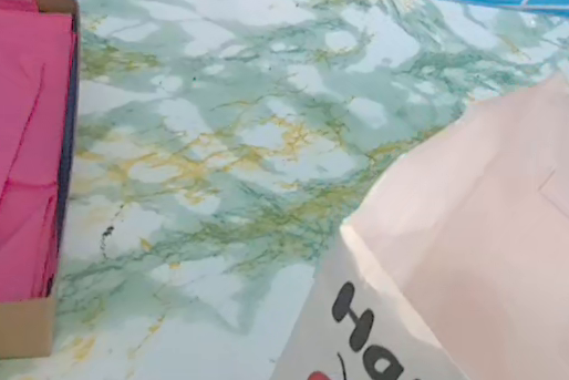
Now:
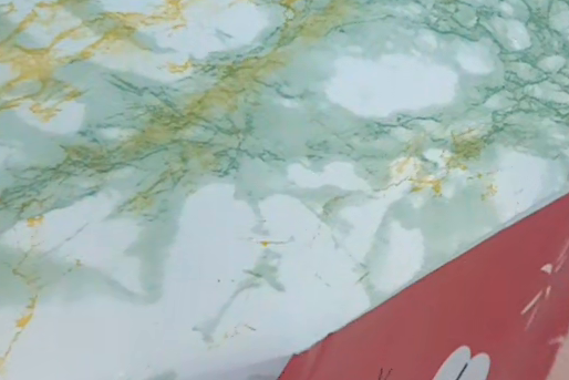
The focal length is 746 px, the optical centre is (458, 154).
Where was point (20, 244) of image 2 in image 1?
[161, 278]
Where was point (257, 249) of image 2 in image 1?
hidden
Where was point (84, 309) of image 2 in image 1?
[195, 329]
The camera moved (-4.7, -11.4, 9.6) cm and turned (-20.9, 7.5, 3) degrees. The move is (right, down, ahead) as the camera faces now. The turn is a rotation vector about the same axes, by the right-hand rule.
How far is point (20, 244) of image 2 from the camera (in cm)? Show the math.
Match in image 1: (161, 278)
Lens distortion: small, but non-square pixels can throw off triangulation
Estimated depth ≈ 31.8 cm
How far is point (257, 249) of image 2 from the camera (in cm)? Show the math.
Match in image 1: hidden, so can't triangulate
Estimated depth ≈ 36.4 cm
